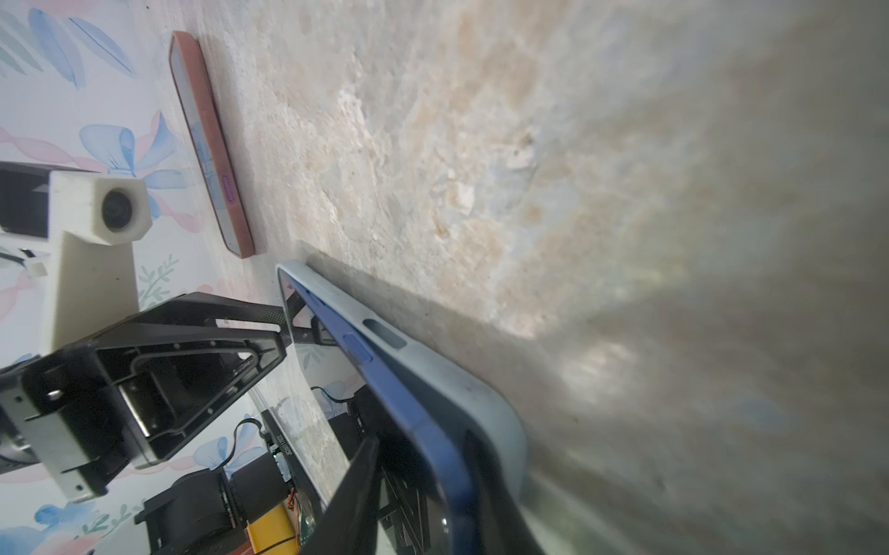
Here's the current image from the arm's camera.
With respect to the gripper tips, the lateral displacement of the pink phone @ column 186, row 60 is 0.152 m to the left.
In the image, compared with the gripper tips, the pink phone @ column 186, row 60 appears higher.
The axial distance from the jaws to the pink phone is 0.186 m.
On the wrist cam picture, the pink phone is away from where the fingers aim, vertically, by 0.116 m up.
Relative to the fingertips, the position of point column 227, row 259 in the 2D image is higher.
